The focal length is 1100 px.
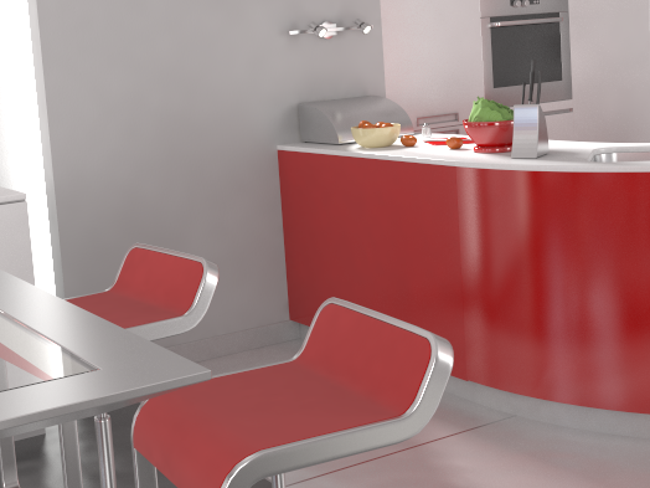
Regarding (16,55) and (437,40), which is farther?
(437,40)

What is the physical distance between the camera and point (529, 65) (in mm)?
5611

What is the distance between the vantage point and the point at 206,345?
4.75 meters

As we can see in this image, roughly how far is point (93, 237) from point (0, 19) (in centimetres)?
96

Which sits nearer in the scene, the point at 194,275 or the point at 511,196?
the point at 194,275

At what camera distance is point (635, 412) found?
359 centimetres

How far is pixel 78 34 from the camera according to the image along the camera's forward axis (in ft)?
14.0

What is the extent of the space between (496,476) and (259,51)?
7.16 ft

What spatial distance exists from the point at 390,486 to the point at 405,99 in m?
2.32

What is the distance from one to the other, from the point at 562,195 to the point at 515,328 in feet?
1.64

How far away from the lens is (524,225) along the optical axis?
367 centimetres

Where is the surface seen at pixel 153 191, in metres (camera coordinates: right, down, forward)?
(-0.72, -0.22, 4.54)

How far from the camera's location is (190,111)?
4587 mm

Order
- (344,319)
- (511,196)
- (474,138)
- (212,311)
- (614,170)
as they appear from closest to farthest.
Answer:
1. (344,319)
2. (614,170)
3. (511,196)
4. (474,138)
5. (212,311)

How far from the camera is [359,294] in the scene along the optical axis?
177 inches

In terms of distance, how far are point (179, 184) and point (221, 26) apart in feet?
2.28

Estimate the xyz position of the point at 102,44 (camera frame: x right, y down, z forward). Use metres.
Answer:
(-0.89, -0.80, 4.33)

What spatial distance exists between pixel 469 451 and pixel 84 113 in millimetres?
1981

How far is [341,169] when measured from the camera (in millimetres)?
4450

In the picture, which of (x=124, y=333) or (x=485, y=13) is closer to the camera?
(x=124, y=333)

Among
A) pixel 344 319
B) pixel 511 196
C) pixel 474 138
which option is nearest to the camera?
pixel 344 319

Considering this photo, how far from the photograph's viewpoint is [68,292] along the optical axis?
14.4 ft

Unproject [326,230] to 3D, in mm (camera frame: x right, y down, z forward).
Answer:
(6, -58, 4613)
